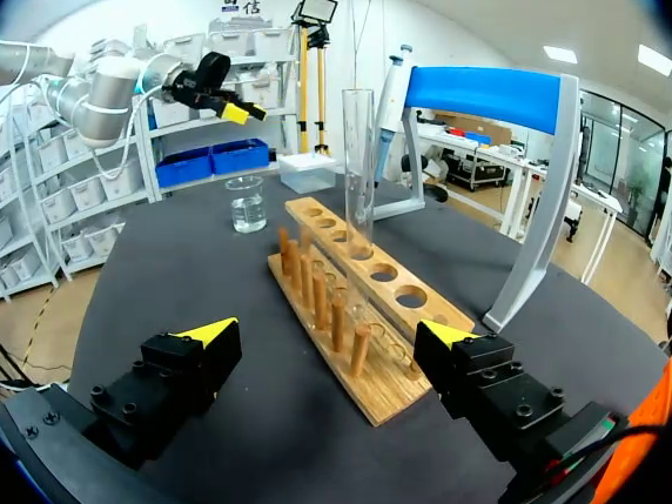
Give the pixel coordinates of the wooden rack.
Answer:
(360, 303)

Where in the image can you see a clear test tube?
(357, 160)

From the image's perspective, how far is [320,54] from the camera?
5.057 ft

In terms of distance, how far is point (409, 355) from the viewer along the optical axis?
0.193 meters

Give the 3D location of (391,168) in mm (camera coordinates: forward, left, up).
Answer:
(2867, -690, 1014)

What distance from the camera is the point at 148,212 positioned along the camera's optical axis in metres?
0.498

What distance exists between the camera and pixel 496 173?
9.619 feet

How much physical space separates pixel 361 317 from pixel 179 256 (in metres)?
0.298

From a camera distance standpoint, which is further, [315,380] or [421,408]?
[315,380]

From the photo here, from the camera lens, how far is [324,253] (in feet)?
1.166

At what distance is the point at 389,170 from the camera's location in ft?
9.419

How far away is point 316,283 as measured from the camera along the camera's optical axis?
0.195 metres

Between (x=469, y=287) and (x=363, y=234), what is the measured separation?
188mm

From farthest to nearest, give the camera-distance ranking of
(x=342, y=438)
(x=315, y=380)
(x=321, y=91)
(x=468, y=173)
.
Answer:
(x=468, y=173)
(x=321, y=91)
(x=315, y=380)
(x=342, y=438)

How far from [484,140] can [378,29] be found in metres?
1.767

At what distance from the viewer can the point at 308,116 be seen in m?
2.110

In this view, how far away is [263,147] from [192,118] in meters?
0.582

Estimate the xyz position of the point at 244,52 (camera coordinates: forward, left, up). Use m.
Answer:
(1.236, 0.638, 1.397)

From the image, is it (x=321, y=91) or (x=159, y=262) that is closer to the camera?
(x=159, y=262)
